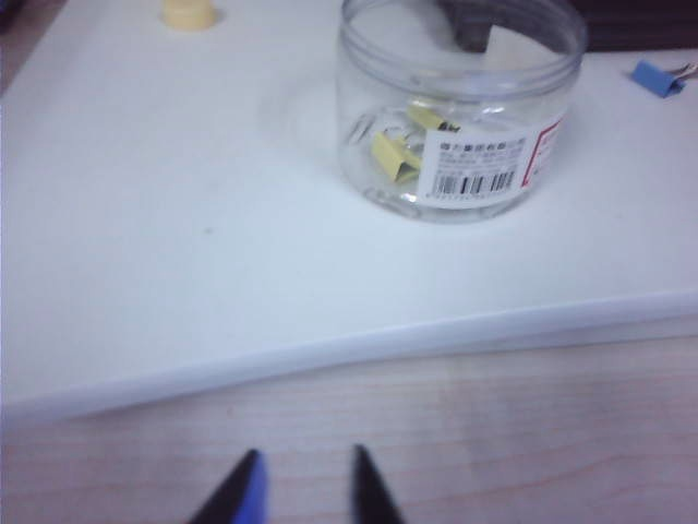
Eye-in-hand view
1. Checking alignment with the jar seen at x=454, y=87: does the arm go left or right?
Right
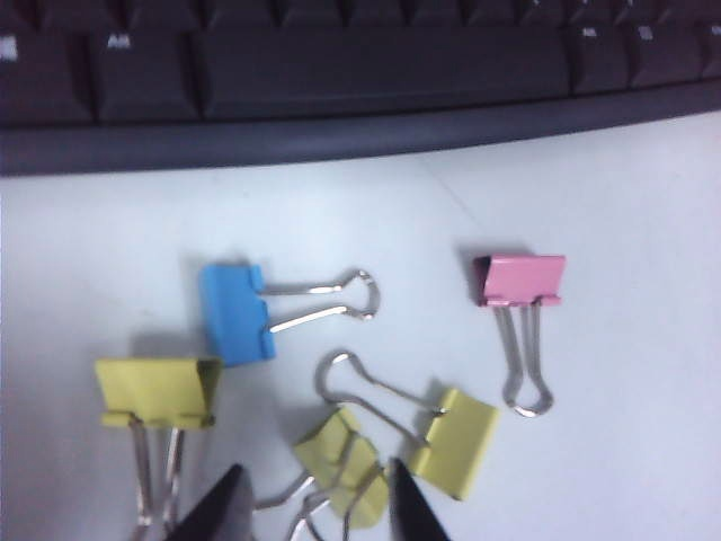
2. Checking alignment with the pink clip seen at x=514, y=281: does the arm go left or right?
Right
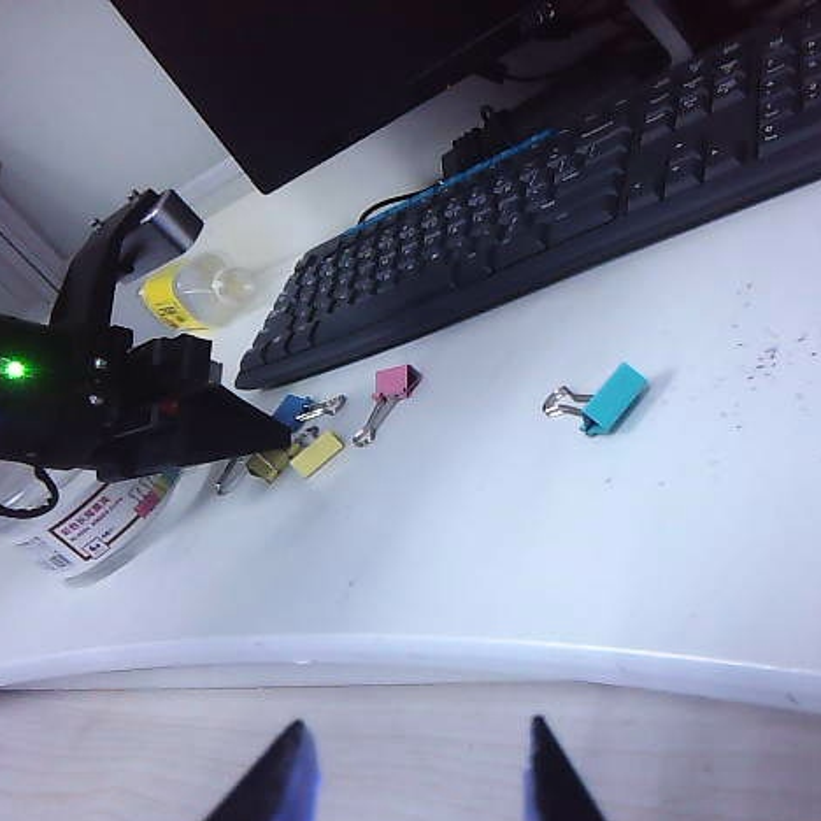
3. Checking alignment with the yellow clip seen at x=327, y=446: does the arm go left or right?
Left
